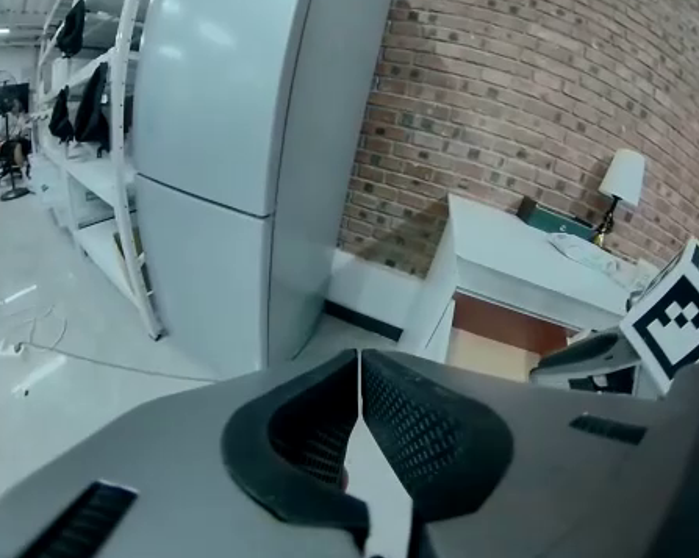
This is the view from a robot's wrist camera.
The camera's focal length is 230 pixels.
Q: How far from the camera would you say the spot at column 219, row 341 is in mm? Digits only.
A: 741
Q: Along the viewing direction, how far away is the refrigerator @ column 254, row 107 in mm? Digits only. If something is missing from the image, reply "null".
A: 336
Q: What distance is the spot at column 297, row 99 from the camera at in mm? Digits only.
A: 379
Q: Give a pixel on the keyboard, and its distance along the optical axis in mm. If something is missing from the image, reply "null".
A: null
